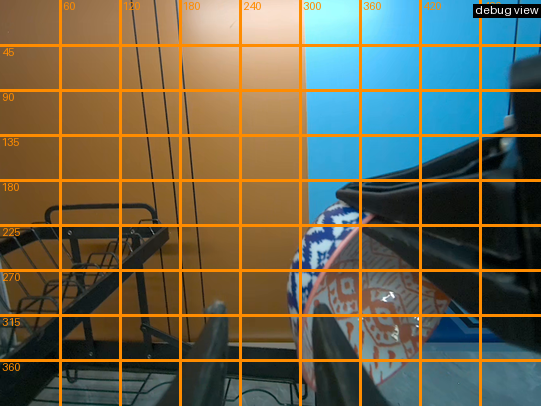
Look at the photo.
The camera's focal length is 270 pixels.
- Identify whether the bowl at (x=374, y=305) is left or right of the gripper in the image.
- Right.
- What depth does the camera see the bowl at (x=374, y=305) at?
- Roughly 17.2cm.
